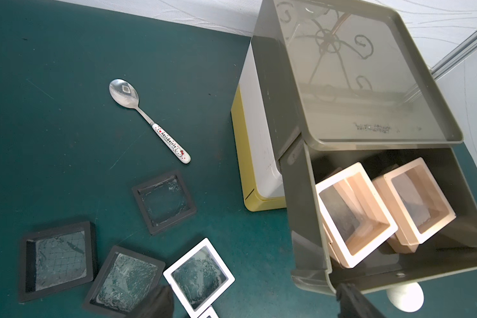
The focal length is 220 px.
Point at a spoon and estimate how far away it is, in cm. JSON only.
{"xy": [148, 118], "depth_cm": 35.5}
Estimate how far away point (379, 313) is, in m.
0.074
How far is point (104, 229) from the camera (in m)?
0.290
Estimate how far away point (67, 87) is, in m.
0.339
